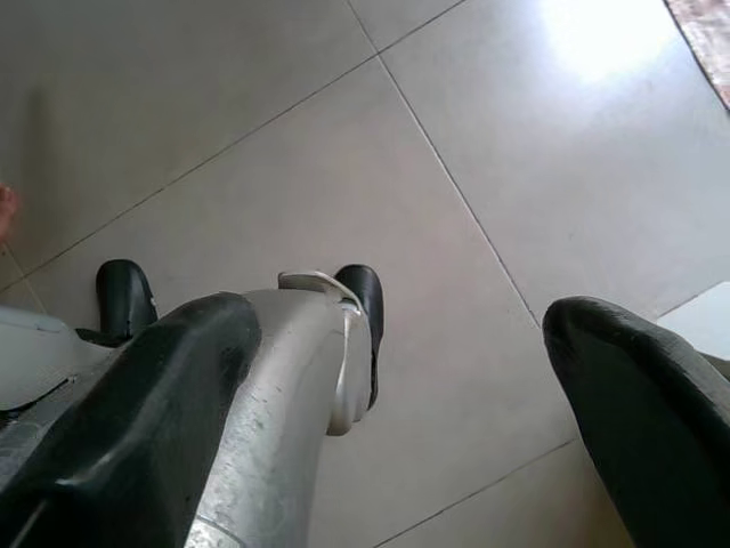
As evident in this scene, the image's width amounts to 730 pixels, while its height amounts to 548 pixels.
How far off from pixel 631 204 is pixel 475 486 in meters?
0.443

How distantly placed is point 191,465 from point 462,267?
0.586 m

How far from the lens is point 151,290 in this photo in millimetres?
653

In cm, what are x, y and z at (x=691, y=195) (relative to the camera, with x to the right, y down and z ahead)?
(43.8, -10.0, 61.6)

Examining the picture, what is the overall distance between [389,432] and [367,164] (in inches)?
14.65

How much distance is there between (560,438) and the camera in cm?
64.0

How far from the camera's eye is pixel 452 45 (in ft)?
2.036

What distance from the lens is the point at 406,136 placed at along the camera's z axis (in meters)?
0.629

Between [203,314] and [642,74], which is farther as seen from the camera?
[642,74]

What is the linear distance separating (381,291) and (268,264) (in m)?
0.162

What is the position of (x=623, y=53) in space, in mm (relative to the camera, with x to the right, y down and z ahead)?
(343, -289, 611)

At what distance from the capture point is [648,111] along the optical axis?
613 millimetres

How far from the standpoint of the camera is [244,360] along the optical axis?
97 mm

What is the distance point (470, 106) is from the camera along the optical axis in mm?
623

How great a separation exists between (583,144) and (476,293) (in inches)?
9.71

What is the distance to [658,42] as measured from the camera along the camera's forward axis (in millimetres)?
608

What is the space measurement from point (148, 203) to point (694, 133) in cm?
74.8

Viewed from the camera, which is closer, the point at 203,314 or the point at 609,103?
the point at 203,314

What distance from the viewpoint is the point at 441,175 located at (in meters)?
0.629

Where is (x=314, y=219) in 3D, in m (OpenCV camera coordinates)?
(-0.070, -0.070, 0.639)
